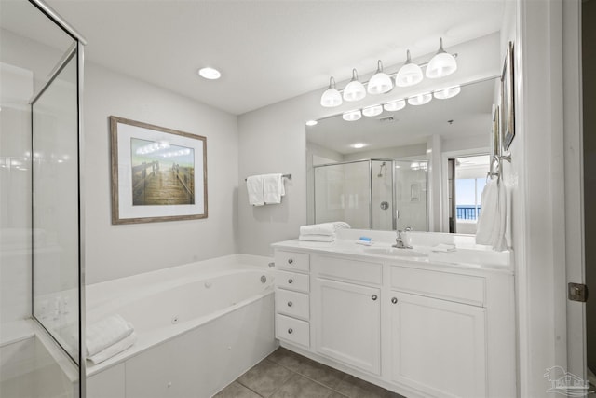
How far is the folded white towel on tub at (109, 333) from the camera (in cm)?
135.4
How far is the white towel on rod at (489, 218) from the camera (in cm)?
126.1
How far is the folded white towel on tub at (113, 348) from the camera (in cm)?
131.1
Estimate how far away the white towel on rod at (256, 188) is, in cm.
280.9
